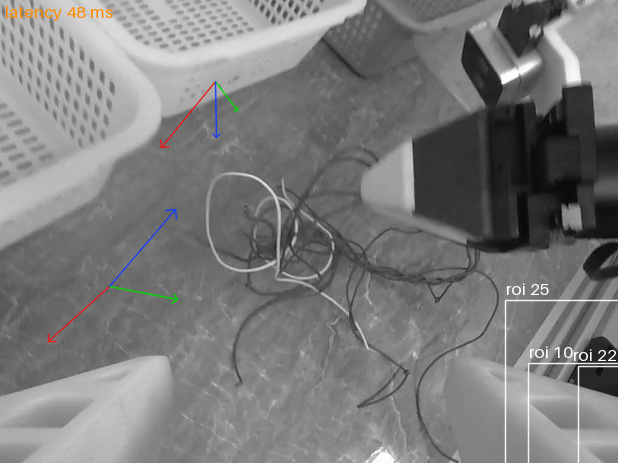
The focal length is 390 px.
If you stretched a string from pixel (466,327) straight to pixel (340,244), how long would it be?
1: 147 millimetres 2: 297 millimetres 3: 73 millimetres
1
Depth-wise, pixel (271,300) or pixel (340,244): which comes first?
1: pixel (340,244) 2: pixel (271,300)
2
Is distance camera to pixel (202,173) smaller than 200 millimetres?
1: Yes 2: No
2
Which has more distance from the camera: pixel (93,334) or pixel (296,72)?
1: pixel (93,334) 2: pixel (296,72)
2
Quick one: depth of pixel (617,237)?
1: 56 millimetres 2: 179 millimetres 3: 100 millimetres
2
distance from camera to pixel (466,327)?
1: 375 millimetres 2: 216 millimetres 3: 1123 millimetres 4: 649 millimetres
1
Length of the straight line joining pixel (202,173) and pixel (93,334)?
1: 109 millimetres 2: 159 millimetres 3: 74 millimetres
2
